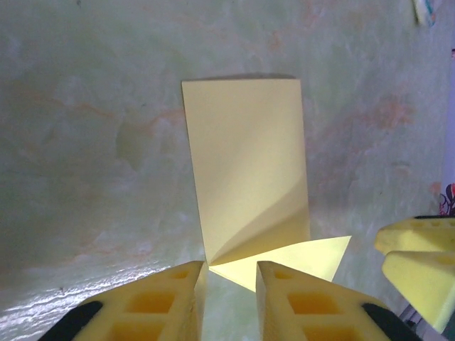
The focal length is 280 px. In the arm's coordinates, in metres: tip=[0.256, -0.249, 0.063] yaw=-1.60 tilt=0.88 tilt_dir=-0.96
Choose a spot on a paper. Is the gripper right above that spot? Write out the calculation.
Paper: pixel (245, 123)
Where the gripper would land: (155, 229)
Offset right in the image ~ 0.058 m
Offset up in the image ~ 0.056 m
Image right, in the arm's axes = (cos(yaw), sin(yaw)) = (cos(-1.60), sin(-1.60)) = (-0.029, -1.000)
Image up, in the arm's axes = (-sin(yaw), cos(yaw)) = (1.000, -0.029)
Move = offset right * image right + offset up * image up = 0.058 * (-0.029, -1.000) + 0.056 * (1.000, -0.029) = (0.054, -0.060) m
Goal = tip + move = (0.256, -0.249) + (0.054, -0.060) = (0.310, -0.309) m
Distance to move = sqrt(0.054**2 + (-0.060)**2) = 0.081 m
Lined up (within 0.02 m)? 0.081 >= 0.02, so no
